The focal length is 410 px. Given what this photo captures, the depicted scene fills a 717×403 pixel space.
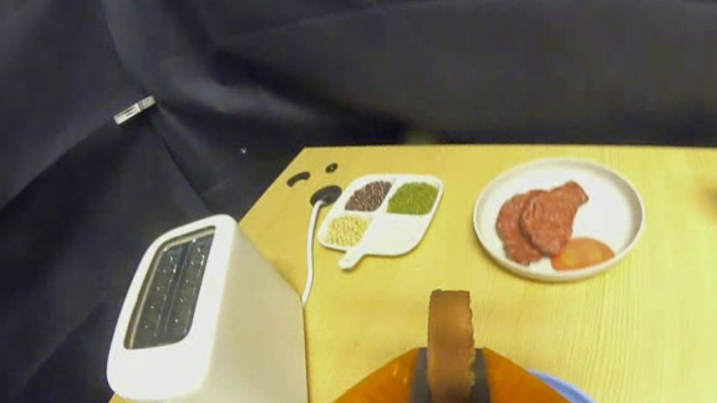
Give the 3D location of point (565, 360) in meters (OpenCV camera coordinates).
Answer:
(0.179, 0.169, 0.309)

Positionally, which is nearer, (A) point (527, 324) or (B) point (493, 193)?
(A) point (527, 324)

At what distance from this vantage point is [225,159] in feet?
3.31

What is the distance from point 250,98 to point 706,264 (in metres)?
0.88

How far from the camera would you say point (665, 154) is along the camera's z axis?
1.489 ft

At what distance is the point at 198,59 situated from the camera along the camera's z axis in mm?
828

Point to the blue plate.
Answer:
(579, 401)

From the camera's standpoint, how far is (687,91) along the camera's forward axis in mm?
421

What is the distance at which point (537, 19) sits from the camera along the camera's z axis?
46.6cm

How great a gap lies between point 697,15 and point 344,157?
2.080 feet

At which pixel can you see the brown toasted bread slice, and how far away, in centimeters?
[449, 353], 12.3 centimeters

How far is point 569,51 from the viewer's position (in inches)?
18.78

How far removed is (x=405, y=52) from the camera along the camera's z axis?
606 millimetres

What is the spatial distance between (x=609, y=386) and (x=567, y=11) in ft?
1.69

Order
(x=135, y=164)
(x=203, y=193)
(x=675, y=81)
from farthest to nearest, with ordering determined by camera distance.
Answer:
(x=203, y=193) → (x=135, y=164) → (x=675, y=81)

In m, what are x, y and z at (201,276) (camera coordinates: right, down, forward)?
(-0.142, 0.074, 0.338)

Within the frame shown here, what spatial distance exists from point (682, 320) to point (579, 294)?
11.3 cm

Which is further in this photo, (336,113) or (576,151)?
(336,113)

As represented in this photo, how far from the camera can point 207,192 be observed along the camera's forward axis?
1.04m
